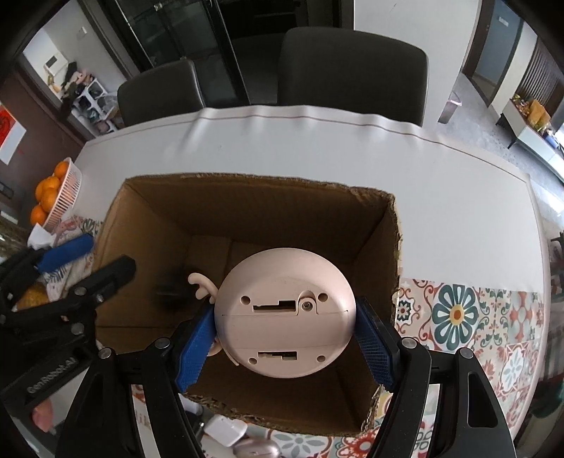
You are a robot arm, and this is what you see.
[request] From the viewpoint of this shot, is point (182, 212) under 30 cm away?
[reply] Yes.
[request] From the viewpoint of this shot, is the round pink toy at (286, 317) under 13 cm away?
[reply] Yes.
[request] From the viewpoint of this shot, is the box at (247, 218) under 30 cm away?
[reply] Yes.
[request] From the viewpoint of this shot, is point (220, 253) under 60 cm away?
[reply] Yes.
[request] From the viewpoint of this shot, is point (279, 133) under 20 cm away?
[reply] No.
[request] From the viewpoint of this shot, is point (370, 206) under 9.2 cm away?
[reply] No.
